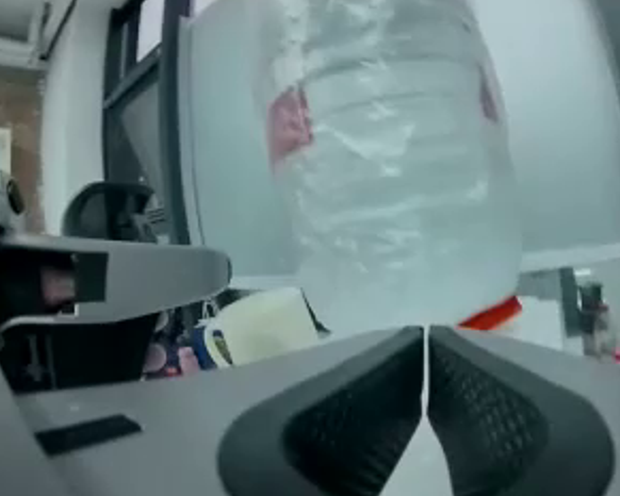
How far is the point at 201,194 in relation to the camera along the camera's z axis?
1474 millimetres

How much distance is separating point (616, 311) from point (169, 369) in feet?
5.556

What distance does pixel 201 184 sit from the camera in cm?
146.1

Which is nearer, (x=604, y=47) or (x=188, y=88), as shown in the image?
(x=604, y=47)

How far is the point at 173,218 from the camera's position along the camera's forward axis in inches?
58.23

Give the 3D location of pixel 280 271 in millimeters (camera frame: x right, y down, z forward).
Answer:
(-108, 85, 1238)

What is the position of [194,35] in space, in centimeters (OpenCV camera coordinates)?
(-61.5, -95.6, 137.0)

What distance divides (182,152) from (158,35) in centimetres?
78.8

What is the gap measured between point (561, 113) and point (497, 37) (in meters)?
0.254

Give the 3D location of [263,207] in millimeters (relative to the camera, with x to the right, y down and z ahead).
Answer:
(-175, -145, 1230)

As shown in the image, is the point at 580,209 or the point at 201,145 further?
the point at 201,145

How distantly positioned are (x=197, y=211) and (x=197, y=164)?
206 mm

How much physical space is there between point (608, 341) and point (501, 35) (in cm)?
83.3

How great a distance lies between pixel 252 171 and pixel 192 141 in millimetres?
433

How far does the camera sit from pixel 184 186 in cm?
149.0

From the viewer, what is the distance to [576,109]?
1.620 feet

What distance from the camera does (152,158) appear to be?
5.707 ft

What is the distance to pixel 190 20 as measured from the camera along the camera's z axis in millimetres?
1378

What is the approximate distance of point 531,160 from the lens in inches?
23.29

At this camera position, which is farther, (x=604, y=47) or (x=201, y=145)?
(x=201, y=145)

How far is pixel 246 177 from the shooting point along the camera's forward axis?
1.262 meters
